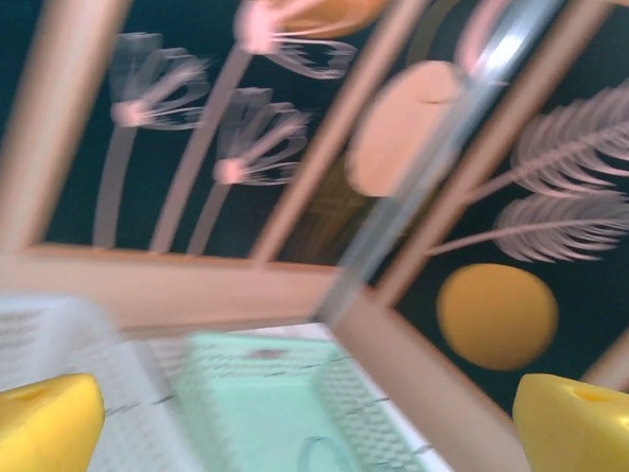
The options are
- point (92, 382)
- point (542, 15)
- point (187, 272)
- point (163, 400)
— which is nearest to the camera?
point (92, 382)

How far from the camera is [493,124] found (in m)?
0.739

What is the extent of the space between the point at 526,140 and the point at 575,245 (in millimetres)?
188

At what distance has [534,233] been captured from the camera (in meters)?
0.685

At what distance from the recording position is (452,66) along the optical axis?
699 mm

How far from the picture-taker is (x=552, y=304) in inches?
25.95

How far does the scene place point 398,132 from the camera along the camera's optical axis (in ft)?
2.337

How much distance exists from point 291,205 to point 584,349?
0.488 meters

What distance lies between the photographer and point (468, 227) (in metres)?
0.750

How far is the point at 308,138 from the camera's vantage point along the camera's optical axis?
585 millimetres

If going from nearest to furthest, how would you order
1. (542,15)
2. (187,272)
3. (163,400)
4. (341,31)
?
1. (163,400)
2. (341,31)
3. (187,272)
4. (542,15)

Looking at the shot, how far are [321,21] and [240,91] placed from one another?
4.99 inches

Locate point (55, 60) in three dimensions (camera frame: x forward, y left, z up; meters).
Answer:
(0.344, 0.217, 0.147)

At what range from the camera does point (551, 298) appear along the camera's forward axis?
0.661 meters

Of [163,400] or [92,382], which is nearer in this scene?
[92,382]

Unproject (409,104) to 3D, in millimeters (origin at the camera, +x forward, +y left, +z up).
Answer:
(686, -155, 213)

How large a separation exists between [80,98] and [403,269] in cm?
62.0

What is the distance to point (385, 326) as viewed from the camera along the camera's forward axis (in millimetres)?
830

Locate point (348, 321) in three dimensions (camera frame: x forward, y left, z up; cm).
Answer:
(88.3, -7.1, -18.1)

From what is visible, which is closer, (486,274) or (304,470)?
(304,470)

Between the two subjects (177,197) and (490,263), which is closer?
(177,197)

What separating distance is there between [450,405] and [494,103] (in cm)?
53.6

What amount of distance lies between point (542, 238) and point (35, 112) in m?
0.695
